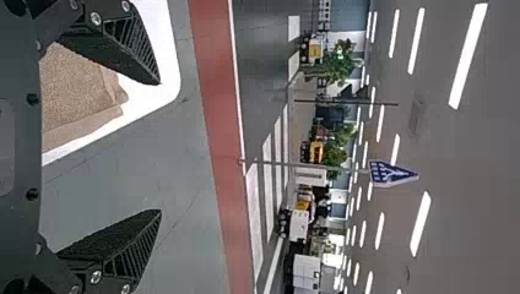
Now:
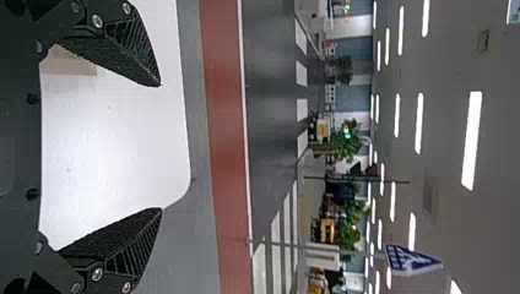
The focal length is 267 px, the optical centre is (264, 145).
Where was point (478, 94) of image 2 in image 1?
[483, 7]
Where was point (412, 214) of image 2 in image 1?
[397, 135]
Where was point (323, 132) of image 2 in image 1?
[315, 54]
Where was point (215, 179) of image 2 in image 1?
[205, 101]
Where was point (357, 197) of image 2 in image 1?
[346, 121]
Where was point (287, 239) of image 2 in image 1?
[278, 158]
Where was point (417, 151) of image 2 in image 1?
[410, 72]
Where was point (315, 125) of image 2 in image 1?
[308, 46]
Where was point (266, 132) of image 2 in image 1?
[256, 53]
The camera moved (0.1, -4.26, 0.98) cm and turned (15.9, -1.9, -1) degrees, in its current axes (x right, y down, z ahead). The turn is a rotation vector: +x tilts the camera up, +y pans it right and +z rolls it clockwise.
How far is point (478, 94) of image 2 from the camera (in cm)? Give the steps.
In image 1: (483, 7)
Lens distortion: small
Without the rotation = (483, 7) rotated by (-15.9, 1.9, 1) degrees = (478, 92)
Shift in y = 92 - 94 = -2 px, too small to triangulate
Depth by eye ≈ 319.0 cm
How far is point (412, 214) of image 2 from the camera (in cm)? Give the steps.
In image 1: (397, 135)
Lens distortion: small
Without the rotation = (397, 135) rotated by (-15.9, 1.9, 1) degrees = (412, 213)
Shift in y = 213 - 214 = -1 px, too small to triangulate
Depth by eye ≈ 599.8 cm
